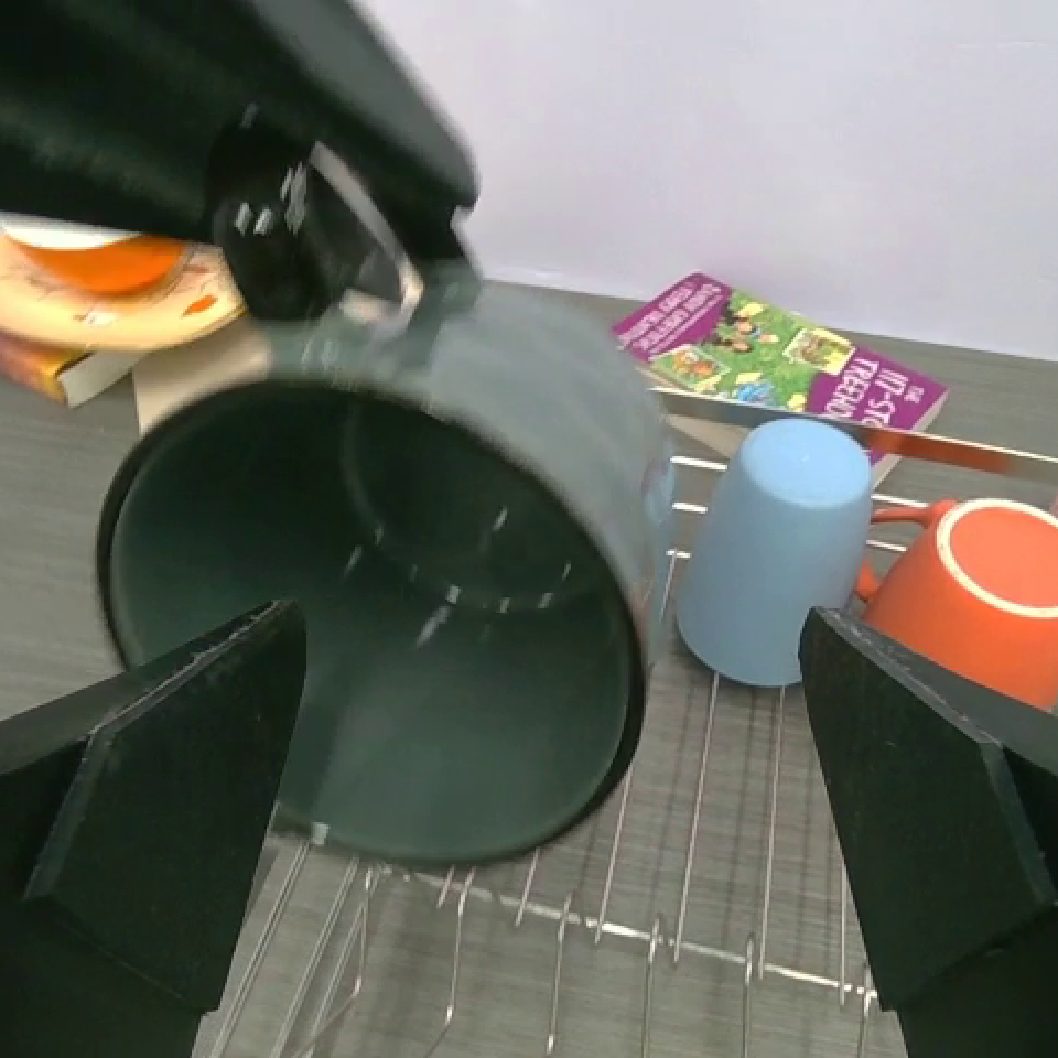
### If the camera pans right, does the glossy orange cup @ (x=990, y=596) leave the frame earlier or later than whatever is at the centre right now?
later

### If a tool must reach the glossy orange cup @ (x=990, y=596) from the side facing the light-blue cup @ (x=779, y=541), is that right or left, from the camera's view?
left

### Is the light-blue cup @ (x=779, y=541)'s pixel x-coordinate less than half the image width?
no

